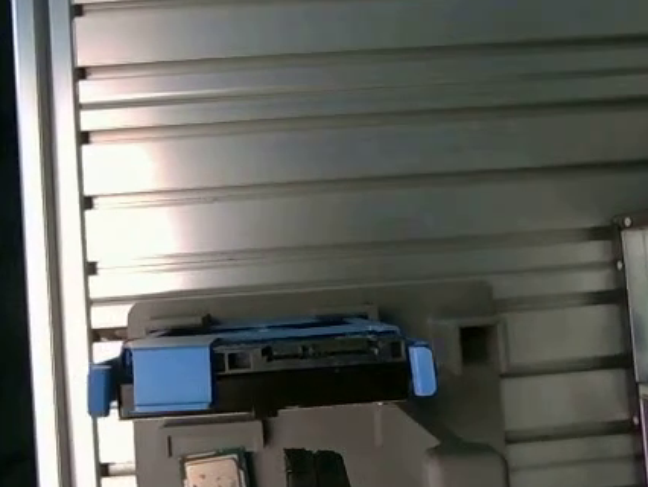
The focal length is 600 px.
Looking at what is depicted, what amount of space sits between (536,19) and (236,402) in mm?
317

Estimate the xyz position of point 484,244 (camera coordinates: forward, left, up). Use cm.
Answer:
(37.7, -9.8, -0.1)

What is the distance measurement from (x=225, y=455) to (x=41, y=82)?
0.811 feet

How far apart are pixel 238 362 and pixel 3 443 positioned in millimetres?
1112

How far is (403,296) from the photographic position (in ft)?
1.196

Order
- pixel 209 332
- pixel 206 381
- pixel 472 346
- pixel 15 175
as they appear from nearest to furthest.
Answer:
pixel 206 381 < pixel 209 332 < pixel 472 346 < pixel 15 175

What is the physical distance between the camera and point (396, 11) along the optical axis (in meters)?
0.380

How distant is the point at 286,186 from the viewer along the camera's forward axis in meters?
0.366

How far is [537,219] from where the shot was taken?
0.382m

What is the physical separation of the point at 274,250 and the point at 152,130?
104mm

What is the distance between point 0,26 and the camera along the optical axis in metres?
1.140

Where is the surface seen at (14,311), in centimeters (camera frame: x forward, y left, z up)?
(110.6, 59.4, -13.0)

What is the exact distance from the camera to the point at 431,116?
1.242 feet

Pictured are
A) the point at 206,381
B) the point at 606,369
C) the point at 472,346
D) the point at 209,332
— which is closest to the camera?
the point at 206,381

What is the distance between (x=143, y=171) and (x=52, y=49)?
0.306 feet

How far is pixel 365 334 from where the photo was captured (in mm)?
227

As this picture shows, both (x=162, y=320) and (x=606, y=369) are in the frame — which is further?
(x=606, y=369)

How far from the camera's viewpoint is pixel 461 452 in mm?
224

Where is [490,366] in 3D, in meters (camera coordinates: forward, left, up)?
(0.342, -0.092, -0.068)

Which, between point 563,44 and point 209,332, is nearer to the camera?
point 209,332

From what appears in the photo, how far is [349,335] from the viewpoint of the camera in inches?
8.63

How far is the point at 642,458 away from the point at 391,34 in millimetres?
302

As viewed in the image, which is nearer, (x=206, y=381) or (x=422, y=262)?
(x=206, y=381)
